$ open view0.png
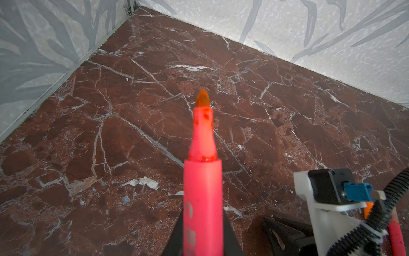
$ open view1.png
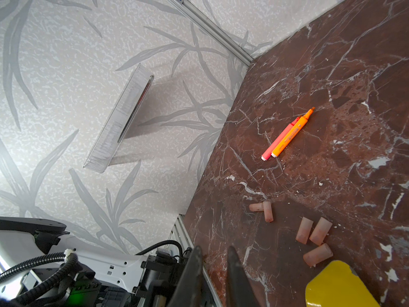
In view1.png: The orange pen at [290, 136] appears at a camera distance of 36.5 centimeters.
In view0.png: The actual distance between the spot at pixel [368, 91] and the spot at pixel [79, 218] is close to 89.0 centimeters.
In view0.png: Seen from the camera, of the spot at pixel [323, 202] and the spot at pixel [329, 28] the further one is the spot at pixel [329, 28].
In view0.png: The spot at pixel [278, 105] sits 38.6 centimeters from the camera.
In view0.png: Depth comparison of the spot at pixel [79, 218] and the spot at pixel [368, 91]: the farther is the spot at pixel [368, 91].
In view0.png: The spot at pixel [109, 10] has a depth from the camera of 41.6 centimeters.
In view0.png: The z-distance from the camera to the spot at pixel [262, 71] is 44.2 centimeters.
